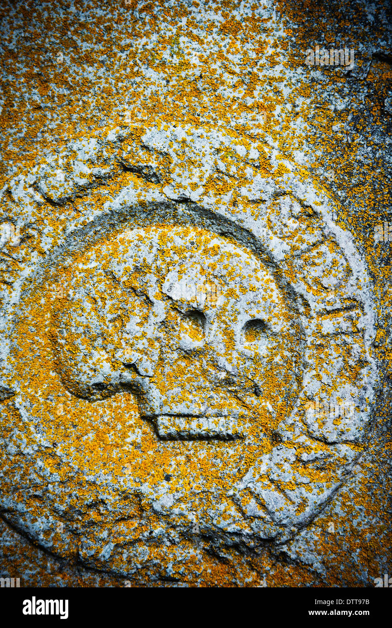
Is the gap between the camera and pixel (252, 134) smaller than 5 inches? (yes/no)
no
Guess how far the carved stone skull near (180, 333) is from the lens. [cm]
~28.5 centimeters
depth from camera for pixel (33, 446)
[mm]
~277 millimeters
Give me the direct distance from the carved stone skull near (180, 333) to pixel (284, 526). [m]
~0.152 meters
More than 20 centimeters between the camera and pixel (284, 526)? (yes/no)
yes
